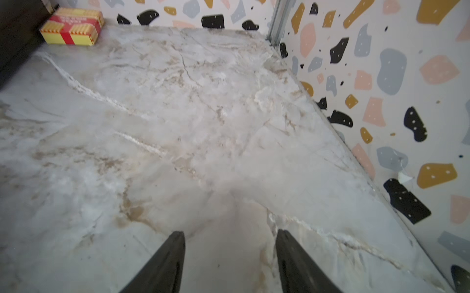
Going 0.14 meters along the direction the fingers point: short of the box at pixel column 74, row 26 still? Return a boolean. true
Teleop check: in the wrist view, should I jog up or down to line up with the box, and how far (meters)? Answer in a sentence. In the end effector frame, the vertical misalignment between the approach axis and the box is 0.132 meters up.
Does the end effector need a leftward or rightward shift to align with the box? Answer in a sentence. In the photo, the box is found to the left of the gripper.
